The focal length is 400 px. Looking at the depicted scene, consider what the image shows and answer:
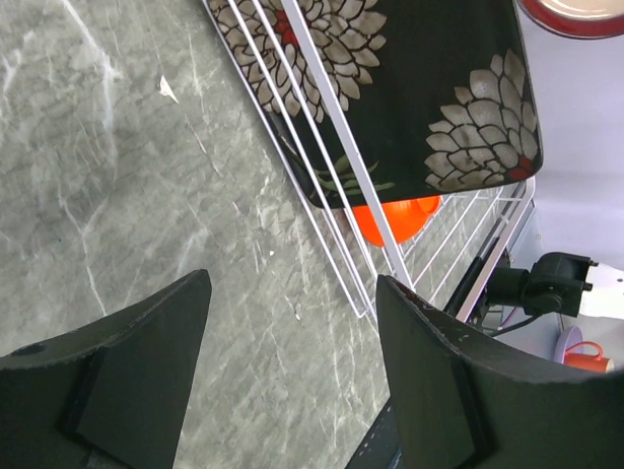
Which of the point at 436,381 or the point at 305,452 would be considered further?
the point at 305,452

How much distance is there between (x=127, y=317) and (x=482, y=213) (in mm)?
674

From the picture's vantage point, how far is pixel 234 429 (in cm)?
33.7

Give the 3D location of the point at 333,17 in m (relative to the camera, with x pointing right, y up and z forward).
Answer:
(0.014, 0.142, 0.259)

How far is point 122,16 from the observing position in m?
0.274

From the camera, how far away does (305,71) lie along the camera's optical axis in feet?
0.972

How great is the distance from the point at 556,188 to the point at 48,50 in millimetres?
863

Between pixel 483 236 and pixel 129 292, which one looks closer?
pixel 129 292

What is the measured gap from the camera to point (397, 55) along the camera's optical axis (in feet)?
0.819

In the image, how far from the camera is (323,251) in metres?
0.411

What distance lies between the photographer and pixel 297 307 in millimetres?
387

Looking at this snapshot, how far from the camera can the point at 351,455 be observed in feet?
1.452

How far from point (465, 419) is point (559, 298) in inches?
23.48

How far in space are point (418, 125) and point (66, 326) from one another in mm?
265

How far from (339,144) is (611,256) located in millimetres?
784

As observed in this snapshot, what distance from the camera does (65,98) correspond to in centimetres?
25.0

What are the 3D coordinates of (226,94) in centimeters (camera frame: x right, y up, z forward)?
(-7.2, 11.7, 33.2)

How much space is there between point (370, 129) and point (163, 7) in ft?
0.592

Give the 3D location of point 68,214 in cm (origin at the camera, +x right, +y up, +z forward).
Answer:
(-15.6, 1.3, 25.1)

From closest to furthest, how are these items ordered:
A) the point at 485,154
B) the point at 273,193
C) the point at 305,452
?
the point at 485,154
the point at 273,193
the point at 305,452

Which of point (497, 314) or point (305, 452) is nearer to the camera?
point (305, 452)

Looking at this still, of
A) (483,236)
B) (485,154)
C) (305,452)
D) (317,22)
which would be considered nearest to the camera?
(485,154)

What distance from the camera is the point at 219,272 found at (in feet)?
1.072
